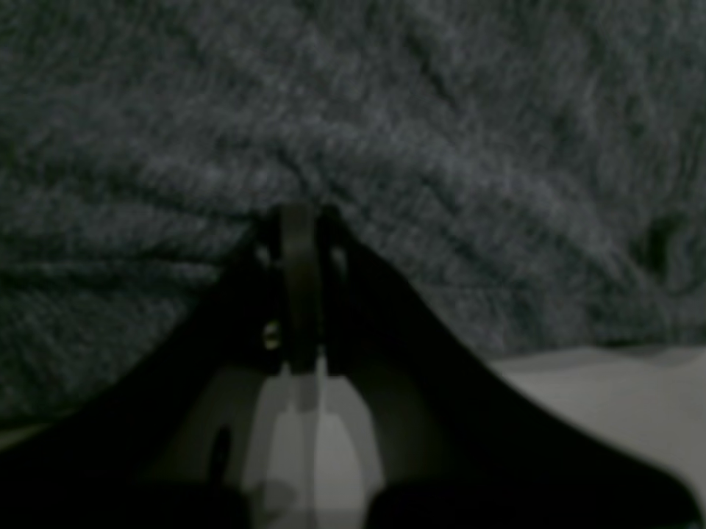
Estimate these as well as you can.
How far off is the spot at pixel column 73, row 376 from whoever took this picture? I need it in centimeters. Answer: 9.8
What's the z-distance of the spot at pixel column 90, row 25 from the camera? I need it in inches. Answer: 3.8
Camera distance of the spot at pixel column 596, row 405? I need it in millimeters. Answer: 120
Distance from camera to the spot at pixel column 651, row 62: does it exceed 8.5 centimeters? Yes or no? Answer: yes
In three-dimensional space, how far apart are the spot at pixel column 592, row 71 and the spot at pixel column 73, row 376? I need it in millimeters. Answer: 164
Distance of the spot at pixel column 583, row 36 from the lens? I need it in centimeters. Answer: 11.9
